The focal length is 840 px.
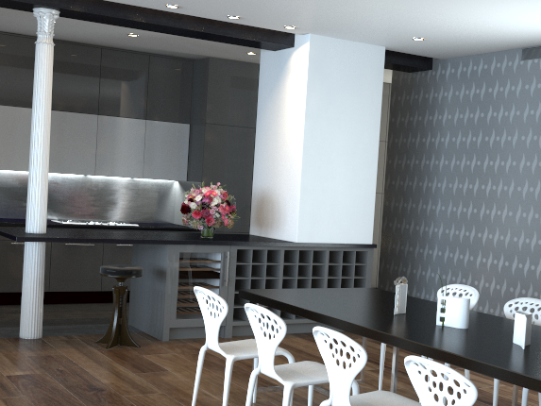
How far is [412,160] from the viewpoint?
9639mm

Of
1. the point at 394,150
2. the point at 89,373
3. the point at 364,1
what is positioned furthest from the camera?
the point at 394,150

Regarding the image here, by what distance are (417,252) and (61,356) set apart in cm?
435

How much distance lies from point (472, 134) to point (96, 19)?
398cm

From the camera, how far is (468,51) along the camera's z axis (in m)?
8.65

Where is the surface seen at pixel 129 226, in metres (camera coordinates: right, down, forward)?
(-1.64, 0.27, 9.84)

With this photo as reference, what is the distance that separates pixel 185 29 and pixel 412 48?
7.86 ft

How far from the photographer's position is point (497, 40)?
792 cm

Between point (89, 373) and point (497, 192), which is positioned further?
point (497, 192)

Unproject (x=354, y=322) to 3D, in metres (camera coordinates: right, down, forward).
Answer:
(0.49, 0.69, 4.82)

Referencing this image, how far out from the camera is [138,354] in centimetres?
705

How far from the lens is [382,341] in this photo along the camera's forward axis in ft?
14.9

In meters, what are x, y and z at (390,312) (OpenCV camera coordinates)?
(0.77, 0.70, 5.32)

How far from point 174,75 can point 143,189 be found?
1495 millimetres

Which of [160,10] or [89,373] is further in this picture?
[160,10]

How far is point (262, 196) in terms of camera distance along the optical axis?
8.94 m

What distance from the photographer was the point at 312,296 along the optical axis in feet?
19.3

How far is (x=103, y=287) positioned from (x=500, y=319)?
5576 millimetres

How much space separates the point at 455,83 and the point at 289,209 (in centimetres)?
235

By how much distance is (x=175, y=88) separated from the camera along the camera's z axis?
34.3 ft

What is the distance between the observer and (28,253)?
293 inches

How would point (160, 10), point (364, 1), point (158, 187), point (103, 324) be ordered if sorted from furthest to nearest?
point (158, 187) > point (103, 324) > point (160, 10) > point (364, 1)
